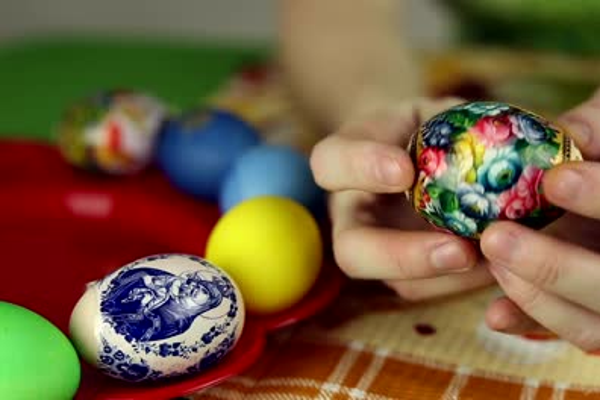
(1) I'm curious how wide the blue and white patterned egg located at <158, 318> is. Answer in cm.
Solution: ~4.0 cm.
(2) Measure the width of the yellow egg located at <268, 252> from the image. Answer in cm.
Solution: ~4.1 cm.
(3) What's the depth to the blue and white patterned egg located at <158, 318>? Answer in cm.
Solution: ~46.2 cm.
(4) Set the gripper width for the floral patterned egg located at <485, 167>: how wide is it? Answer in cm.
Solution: ~3.8 cm.
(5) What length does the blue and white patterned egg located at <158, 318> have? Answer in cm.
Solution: ~5.8 cm.
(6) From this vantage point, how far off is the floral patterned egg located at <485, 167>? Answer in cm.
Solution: ~44.9 cm.
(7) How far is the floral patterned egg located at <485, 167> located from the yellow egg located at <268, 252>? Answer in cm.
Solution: ~10.1 cm.
